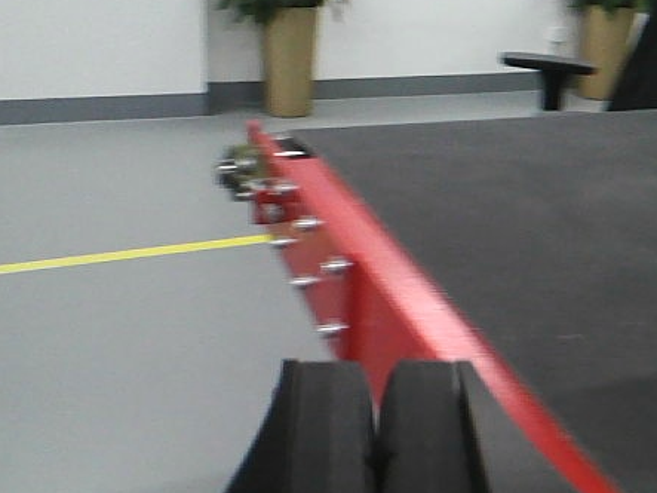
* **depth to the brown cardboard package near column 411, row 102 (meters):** No brown cardboard package in this image
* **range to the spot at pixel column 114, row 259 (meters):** 2.41
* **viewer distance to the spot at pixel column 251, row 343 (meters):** 1.94
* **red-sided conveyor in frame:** Yes
